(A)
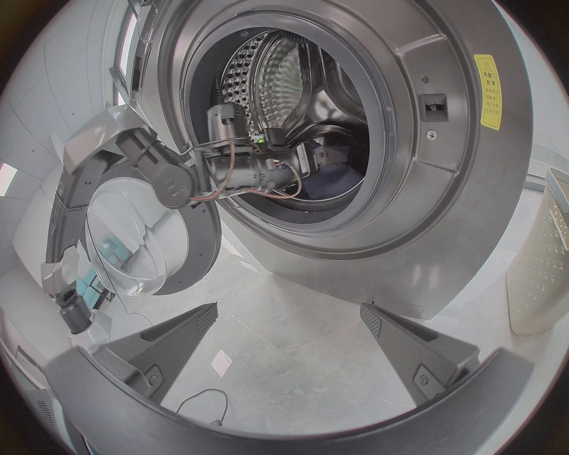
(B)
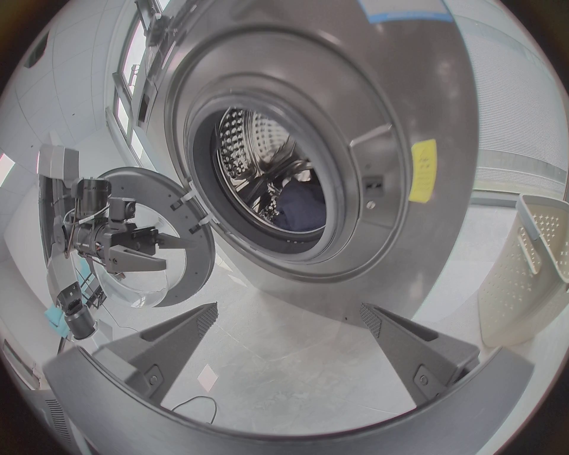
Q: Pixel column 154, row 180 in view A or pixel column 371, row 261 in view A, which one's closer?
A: Pixel column 154, row 180 in view A
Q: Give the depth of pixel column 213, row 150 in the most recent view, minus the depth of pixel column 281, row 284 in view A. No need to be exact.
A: -11 inches
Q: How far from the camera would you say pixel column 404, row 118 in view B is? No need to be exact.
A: 3 inches
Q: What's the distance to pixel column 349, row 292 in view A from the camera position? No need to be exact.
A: 14 inches
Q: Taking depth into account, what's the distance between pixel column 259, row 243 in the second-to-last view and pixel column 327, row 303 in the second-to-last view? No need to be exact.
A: 11 inches
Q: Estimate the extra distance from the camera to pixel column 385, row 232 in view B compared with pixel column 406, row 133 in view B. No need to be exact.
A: 3 inches
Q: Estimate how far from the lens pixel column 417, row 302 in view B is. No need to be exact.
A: 8 inches
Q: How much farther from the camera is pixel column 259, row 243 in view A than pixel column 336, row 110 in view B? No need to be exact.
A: 13 inches
